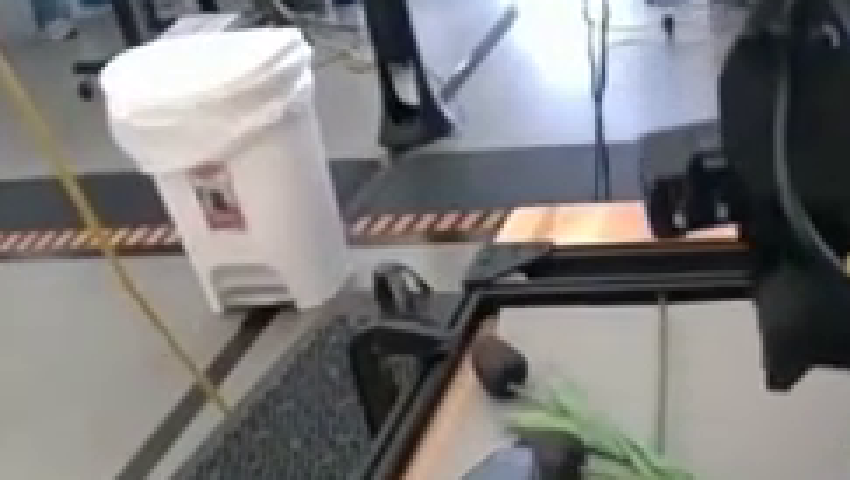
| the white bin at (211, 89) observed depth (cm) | 231.9 |
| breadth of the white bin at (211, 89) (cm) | 36.4 |
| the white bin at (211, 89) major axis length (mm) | 624 |
